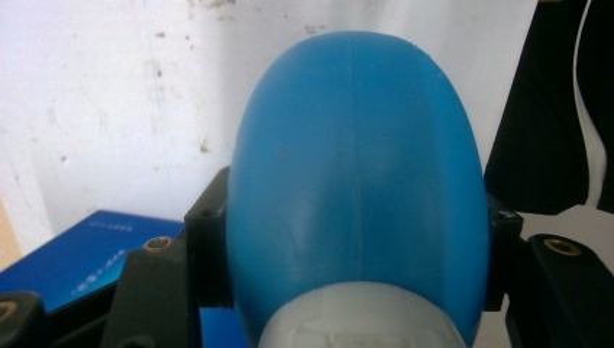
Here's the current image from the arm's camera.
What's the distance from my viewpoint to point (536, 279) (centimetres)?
6.6 cm.
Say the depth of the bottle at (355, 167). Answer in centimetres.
6.7 cm.
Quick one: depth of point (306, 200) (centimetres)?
6.7 cm.
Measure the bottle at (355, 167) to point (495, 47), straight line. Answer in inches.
9.2 in.
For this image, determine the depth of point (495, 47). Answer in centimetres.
23.4 cm.
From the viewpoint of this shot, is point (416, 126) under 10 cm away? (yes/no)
Yes.
